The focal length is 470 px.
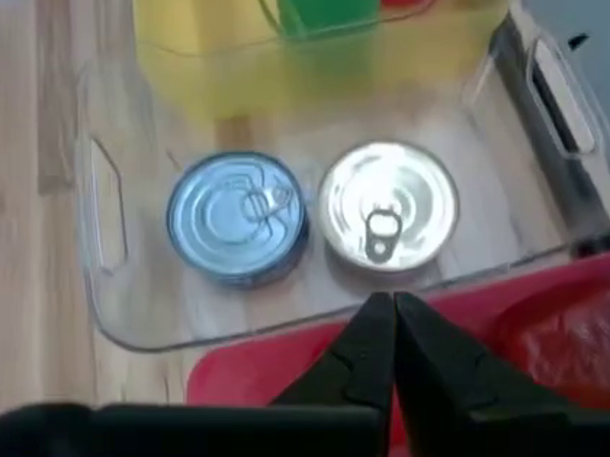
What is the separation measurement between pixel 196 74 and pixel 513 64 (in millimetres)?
232

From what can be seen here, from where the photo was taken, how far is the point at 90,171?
0.359 m

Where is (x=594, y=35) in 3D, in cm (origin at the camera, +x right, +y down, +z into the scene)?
(91.3, -61.0, 140.2)

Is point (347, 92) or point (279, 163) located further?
point (347, 92)

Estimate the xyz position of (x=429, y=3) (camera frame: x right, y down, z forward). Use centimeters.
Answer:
(10.3, -18.6, 38.2)

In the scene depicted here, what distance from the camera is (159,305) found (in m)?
0.319

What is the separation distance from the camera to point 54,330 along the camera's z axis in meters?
0.319

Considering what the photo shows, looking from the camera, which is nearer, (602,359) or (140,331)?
(602,359)

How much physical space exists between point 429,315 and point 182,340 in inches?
9.82

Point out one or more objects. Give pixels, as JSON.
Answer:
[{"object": "clear glossy plastic bin", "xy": [100, 198]}]

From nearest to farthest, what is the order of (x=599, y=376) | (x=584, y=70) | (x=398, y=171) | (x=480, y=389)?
1. (x=480, y=389)
2. (x=599, y=376)
3. (x=398, y=171)
4. (x=584, y=70)

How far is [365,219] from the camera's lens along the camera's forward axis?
27.9cm

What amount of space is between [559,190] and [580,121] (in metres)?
0.057

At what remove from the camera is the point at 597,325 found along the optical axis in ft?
0.727

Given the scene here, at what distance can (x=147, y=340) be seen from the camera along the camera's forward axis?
12.28 inches

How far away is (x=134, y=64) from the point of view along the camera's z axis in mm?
392

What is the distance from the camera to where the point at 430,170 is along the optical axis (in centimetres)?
28.4

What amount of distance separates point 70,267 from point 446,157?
0.273 metres
